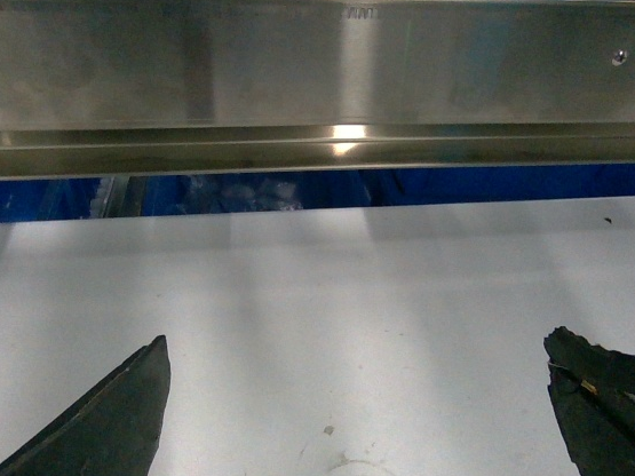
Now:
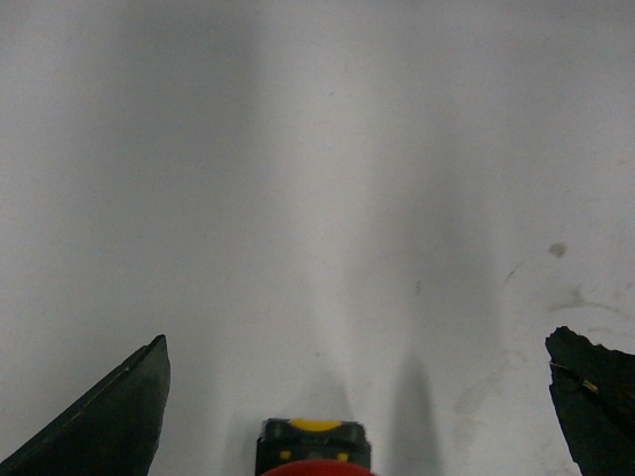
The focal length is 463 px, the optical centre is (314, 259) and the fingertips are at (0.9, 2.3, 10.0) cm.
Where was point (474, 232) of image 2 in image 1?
[277, 429]
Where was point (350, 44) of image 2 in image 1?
[195, 320]
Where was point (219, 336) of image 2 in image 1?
out of view
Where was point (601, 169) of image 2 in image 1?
[349, 374]
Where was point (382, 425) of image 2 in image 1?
out of view
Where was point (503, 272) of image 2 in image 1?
[297, 452]
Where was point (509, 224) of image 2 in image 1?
[298, 419]
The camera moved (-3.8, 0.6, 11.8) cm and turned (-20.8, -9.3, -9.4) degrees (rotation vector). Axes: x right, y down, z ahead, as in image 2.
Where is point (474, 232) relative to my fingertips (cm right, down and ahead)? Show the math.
Same point in image 1: (277, 429)
Lens distortion: small
With the camera's turn undone = (277, 429) rotated by (20.8, 9.3, 9.4) degrees = (341, 252)
Parallax in x = 341 - 474 = -133 px
Pixels from centre = 341 - 314 = 27 px
Depth = (focal length * move right - pixels from centre * move ahead) / parallax = (463 * (-3.8) - 27 * 11.8) / (-133) = (-1759.4 - 318.6) / (-133) = -2078 / (-133) = 15.6 cm
Right of the camera = (x - centre x) * depth / focal length = (474 - 314) * 15.6 / 463 = 5.4 cm
Down from the camera = (y - centre y) * depth / focal length = (232 - 259) * 15.6 / 463 = -0.9 cm
Offset = (right, down, depth) - fingertips = (5.4, -0.9, 15.6) - (0.9, 2.3, 10.0) = (4.5, -3.2, 5.6) cm
Between the fingers? no
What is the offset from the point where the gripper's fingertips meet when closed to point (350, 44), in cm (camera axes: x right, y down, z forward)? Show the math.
Same point in image 1: (195, 320)
Lens distortion: small
With the camera's turn undone = (195, 320) rotated by (20.8, 9.3, 9.4) degrees = (277, 136)
Parallax in y = 136 - 44 = 92 px
Pixels from centre = 136 - 259 = -123 px
Depth = (focal length * move down - pixels from centre * move ahead) / parallax = (463 * 0.6 - (-123) * 11.8) / 92 = (277.8 - (-1451.4)) / 92 = 1729.2 / 92 = 18.8 cm
Right of the camera = (x - centre x) * depth / focal length = (350 - 314) * 18.8 / 463 = 1.5 cm
Down from the camera = (y - centre y) * depth / focal length = (44 - 259) * 18.8 / 463 = -8.7 cm
Offset = (right, down, depth) - fingertips = (1.5, -8.7, 18.8) - (0.9, 2.3, 10.0) = (0.6, -11.0, 8.8) cm
Between the fingers? no
